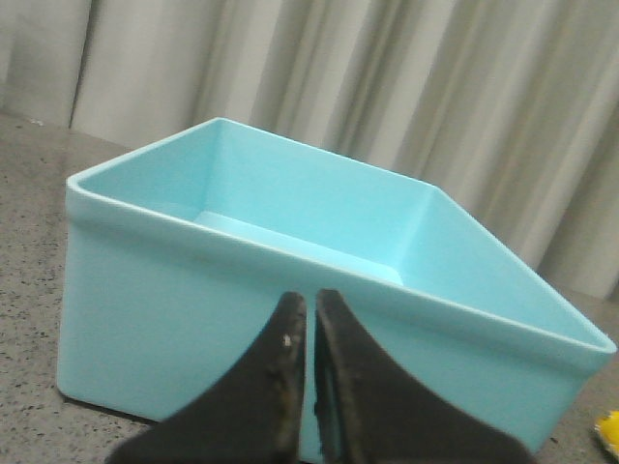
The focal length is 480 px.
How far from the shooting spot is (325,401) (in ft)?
0.304

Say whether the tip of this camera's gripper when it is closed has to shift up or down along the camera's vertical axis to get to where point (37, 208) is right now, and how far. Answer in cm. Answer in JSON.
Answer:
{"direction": "up", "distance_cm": 3.7}

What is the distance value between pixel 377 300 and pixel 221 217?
324mm

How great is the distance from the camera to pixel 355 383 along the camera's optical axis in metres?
0.071

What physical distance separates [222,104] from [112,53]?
0.496ft

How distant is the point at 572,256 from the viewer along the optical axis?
0.702 meters

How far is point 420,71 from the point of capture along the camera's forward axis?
24.75 inches

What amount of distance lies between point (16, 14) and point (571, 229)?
2.615 ft

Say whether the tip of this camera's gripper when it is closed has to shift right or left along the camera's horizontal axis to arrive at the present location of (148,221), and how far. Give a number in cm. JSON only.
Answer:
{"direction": "left", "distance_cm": 6.4}

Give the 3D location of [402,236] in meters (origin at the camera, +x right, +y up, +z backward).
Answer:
(0.099, -0.025, -0.507)

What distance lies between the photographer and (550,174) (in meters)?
0.674

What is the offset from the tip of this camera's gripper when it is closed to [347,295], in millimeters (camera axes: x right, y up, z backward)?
(16, -1, -83)

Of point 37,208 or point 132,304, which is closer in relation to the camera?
point 132,304

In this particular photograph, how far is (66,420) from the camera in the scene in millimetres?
214

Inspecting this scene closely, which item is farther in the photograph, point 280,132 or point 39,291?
point 280,132

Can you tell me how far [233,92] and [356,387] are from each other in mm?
617

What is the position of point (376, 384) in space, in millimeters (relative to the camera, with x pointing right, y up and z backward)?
(10, -25, -71)

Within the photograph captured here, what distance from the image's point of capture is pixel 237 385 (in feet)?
0.231

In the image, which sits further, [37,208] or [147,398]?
[37,208]

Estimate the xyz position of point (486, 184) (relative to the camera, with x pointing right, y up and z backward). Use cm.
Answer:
(24.8, 4.1, -67.5)

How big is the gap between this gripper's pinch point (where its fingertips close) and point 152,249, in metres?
0.103

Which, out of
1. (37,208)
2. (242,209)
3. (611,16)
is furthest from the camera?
(611,16)

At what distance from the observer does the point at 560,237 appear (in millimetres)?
697

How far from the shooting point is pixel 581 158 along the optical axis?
25.84 inches

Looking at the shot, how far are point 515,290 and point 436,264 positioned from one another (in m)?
0.128

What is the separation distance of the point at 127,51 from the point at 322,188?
0.334 meters

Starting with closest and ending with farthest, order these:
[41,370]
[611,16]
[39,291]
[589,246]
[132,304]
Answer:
[132,304]
[41,370]
[39,291]
[611,16]
[589,246]
